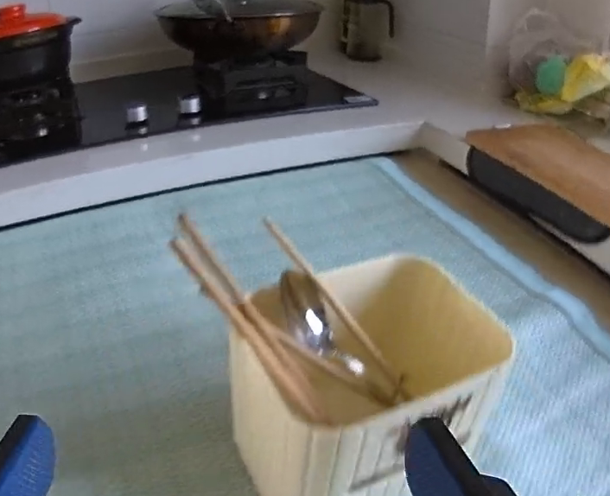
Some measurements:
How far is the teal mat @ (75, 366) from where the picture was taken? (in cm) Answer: 45
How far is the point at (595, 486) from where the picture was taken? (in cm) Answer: 36
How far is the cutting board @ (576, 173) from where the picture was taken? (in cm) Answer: 69
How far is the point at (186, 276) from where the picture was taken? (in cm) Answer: 58
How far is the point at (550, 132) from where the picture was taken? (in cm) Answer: 83
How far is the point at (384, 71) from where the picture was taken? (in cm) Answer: 118
